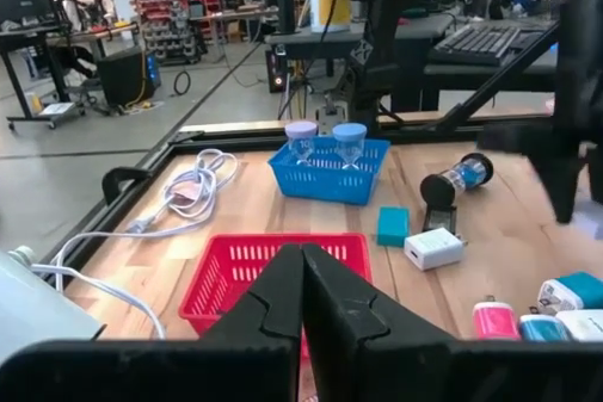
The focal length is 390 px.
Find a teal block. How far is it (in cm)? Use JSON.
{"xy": [392, 216], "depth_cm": 46.7}
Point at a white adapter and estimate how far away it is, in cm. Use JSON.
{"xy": [435, 248], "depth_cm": 39.5}
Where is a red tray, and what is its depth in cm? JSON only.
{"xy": [235, 258], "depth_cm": 39.8}
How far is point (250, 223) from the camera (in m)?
0.52
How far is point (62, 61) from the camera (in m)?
4.12
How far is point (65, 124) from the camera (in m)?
3.96
